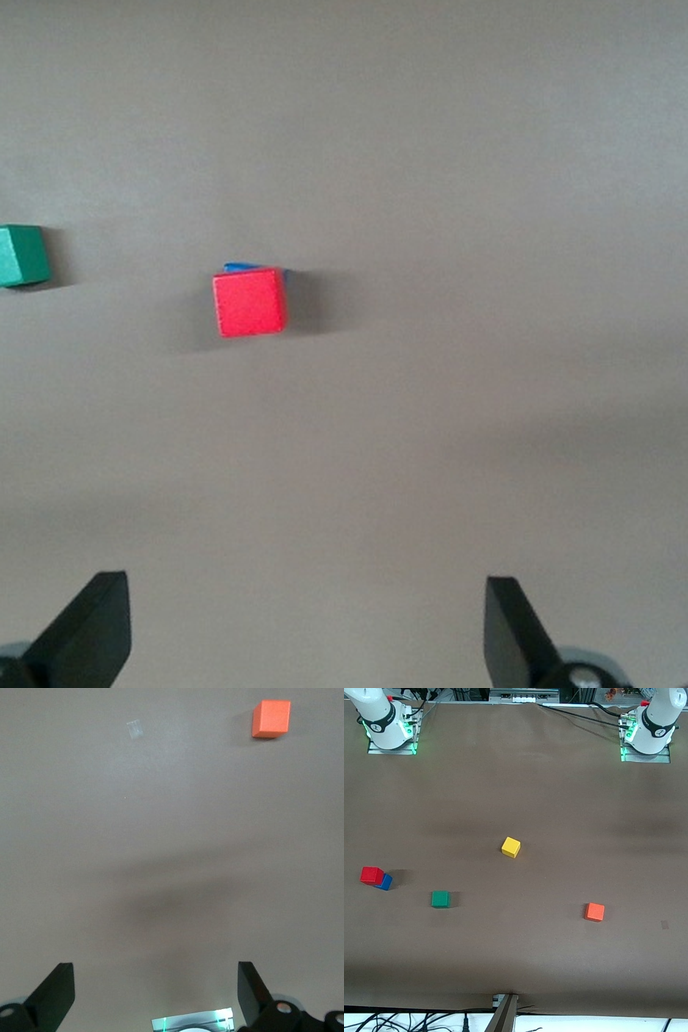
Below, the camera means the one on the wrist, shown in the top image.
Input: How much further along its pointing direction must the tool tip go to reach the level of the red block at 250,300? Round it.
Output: roughly 13 in
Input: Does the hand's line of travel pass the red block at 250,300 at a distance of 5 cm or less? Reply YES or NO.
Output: NO
